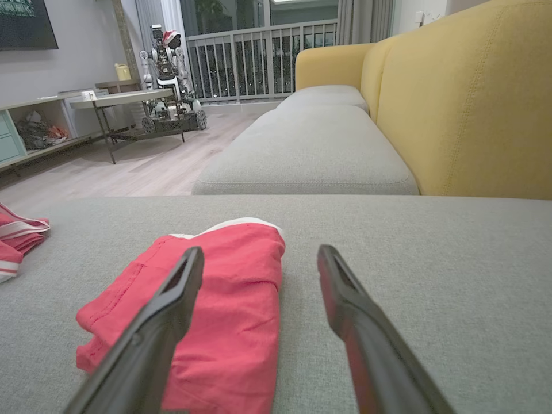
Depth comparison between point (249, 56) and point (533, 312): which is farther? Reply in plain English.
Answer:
Between point (249, 56) and point (533, 312), the greater distance from the camera belongs to point (249, 56).
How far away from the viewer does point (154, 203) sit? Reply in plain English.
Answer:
The z-distance from the camera to point (154, 203) is 509 millimeters.
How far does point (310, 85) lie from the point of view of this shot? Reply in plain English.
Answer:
From the viewpoint of this photo, point (310, 85) is 2832 millimeters away.
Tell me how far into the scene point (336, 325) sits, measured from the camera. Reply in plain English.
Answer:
The image puts point (336, 325) at a depth of 86 millimeters.
